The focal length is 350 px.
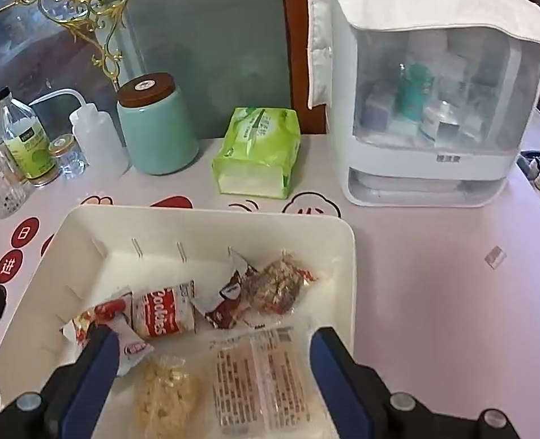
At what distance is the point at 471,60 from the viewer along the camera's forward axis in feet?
0.976

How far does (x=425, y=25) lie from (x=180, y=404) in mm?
399

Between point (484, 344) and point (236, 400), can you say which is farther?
point (484, 344)

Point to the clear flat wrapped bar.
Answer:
(261,387)

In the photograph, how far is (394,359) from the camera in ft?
1.034

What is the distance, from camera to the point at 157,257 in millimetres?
406

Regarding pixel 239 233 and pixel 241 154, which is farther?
pixel 241 154

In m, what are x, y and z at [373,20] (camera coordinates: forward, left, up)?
(0.252, -0.095, 0.169)

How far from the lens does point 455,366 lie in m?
0.302

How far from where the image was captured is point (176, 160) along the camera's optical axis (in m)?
0.504

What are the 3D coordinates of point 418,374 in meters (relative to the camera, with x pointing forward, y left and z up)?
(0.302, -0.156, -0.150)

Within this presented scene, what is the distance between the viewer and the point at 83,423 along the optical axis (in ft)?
0.223

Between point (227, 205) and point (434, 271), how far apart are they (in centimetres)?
28.2

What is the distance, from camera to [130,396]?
0.292 m

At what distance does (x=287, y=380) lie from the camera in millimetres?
263

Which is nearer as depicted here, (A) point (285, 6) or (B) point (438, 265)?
(B) point (438, 265)

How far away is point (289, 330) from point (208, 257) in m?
0.138

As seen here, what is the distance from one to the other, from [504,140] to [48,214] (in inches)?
26.26
